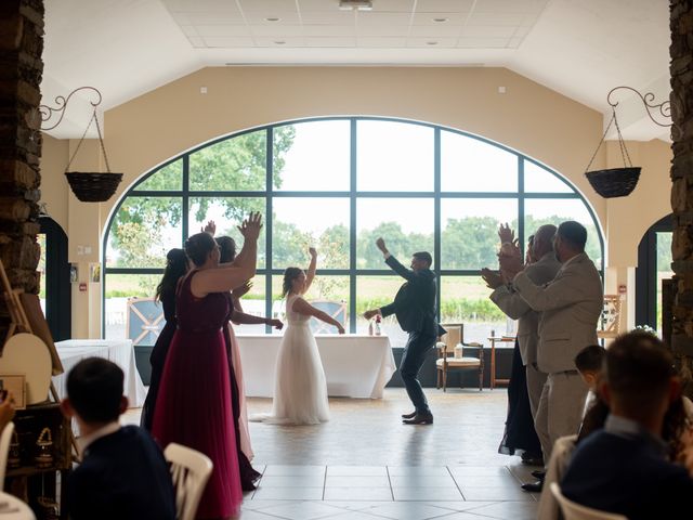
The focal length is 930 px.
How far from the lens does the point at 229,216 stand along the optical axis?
12430 millimetres

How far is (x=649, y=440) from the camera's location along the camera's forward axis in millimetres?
2303

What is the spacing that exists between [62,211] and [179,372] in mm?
7513

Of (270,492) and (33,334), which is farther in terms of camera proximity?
(270,492)

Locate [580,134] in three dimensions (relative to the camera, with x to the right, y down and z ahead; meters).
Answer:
(3.06, -1.63, 12.12)

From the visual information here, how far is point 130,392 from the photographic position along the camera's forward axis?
32.2 feet

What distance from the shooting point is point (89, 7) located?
28.6 ft

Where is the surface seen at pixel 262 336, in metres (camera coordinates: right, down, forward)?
(-1.00, 0.91, 11.02)

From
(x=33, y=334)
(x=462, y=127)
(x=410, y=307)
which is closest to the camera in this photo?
(x=33, y=334)

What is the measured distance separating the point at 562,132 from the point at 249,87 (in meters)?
4.14

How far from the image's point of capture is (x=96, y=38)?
959 centimetres

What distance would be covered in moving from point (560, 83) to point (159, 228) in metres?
5.54

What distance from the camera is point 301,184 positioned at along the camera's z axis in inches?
492

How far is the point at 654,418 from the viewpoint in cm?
233

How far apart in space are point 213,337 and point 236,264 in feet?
1.40

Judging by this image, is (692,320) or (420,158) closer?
(692,320)

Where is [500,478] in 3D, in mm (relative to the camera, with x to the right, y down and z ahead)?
(1082, 1530, 6504)

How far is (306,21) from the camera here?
32.8 feet

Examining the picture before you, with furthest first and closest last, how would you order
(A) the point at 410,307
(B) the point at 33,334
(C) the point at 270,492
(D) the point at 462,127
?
(D) the point at 462,127 → (A) the point at 410,307 → (C) the point at 270,492 → (B) the point at 33,334

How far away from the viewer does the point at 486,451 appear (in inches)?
300

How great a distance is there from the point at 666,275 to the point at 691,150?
7981mm

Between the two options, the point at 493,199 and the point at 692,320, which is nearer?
the point at 692,320

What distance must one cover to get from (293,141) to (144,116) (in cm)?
198
